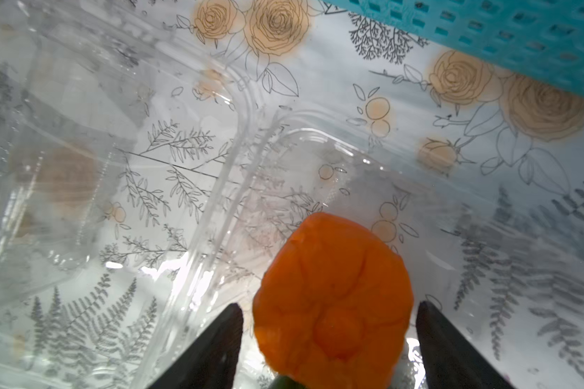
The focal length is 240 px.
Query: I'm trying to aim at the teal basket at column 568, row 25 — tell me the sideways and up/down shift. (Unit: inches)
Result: 2.9 inches to the right and 3.8 inches up should do it.
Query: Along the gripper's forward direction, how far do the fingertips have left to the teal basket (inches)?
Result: Close to 0.9 inches.
